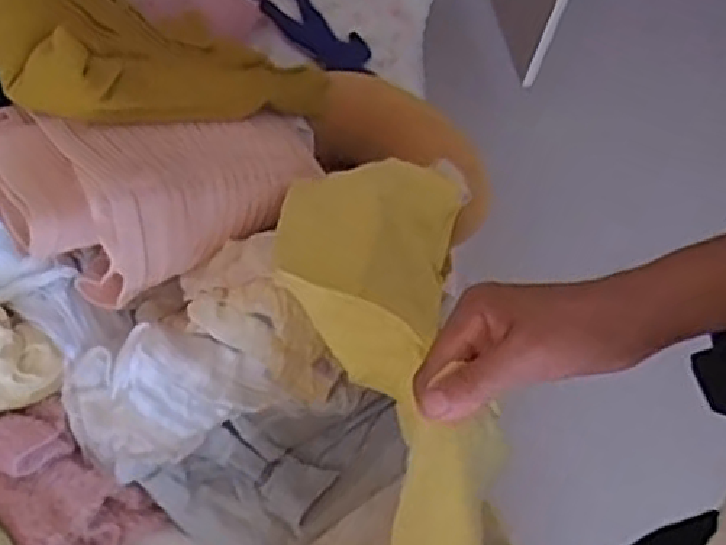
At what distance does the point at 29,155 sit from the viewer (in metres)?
0.668

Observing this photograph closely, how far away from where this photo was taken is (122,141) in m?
0.700

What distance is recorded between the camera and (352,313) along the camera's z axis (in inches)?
22.48

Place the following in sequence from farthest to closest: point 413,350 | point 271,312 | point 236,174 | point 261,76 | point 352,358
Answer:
point 261,76, point 236,174, point 271,312, point 352,358, point 413,350

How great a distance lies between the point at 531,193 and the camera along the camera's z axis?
7.026 feet

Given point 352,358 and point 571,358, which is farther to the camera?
point 352,358

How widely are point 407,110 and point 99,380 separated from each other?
386 millimetres

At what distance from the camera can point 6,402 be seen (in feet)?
2.216

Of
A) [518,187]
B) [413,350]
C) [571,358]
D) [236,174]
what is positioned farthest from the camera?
[518,187]

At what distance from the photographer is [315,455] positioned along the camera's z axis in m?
0.759

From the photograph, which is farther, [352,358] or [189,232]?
[189,232]

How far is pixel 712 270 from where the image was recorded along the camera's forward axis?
0.404m

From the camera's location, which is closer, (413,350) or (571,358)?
(571,358)

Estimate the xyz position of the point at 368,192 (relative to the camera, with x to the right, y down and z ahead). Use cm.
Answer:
(0.4, -6.2, 68.2)

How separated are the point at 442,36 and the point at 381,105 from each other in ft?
3.257

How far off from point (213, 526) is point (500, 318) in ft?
1.331

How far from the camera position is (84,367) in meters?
0.704

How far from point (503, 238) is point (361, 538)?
156.9cm

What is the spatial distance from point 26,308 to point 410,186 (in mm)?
325

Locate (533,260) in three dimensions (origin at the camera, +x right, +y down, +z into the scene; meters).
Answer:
(0.439, -0.032, 2.313)

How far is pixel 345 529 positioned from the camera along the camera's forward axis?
74.5 centimetres

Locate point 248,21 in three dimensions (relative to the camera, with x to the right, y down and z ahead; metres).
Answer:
(-0.129, -0.283, 0.986)

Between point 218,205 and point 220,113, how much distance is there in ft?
0.367
